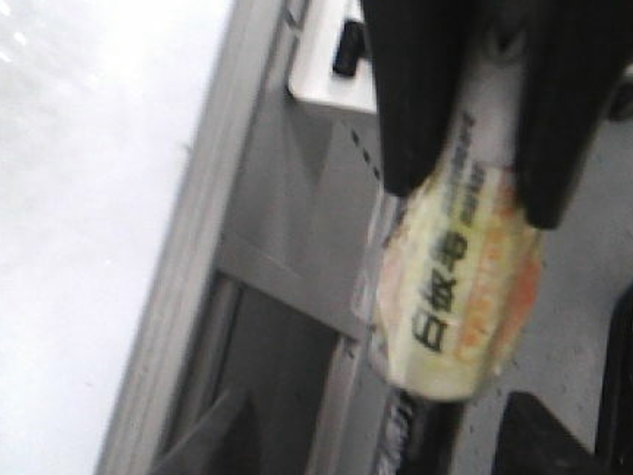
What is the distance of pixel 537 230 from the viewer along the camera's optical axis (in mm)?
112

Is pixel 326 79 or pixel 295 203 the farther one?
pixel 295 203

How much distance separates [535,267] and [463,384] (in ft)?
0.08

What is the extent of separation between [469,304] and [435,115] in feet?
0.10

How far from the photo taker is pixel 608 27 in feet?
0.27

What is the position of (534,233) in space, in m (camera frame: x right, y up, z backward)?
(0.035, 0.001, -0.113)

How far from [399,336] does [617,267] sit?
97.7 centimetres

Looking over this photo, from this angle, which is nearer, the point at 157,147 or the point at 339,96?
the point at 157,147

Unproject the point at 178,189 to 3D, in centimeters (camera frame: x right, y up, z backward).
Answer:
(-4.8, 1.7, -25.9)

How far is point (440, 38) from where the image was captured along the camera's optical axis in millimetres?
94

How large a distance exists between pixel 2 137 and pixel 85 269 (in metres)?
0.05

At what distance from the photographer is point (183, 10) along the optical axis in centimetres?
26.0

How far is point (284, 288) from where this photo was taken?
45.1 cm

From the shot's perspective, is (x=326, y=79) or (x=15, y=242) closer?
(x=15, y=242)

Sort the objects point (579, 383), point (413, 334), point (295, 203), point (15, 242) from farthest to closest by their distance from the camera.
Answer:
point (579, 383) > point (295, 203) > point (15, 242) > point (413, 334)

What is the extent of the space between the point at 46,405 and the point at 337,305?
1.170ft

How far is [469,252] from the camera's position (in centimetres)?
11.1

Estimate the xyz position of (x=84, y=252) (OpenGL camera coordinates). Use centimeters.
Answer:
(-7.4, -0.5, -24.1)

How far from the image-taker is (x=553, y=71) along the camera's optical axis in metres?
0.09

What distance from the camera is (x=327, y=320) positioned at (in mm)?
550

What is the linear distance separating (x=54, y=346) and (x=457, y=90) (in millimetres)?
176

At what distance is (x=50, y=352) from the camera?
0.771 ft

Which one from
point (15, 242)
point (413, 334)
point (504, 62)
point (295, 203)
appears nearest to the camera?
point (504, 62)
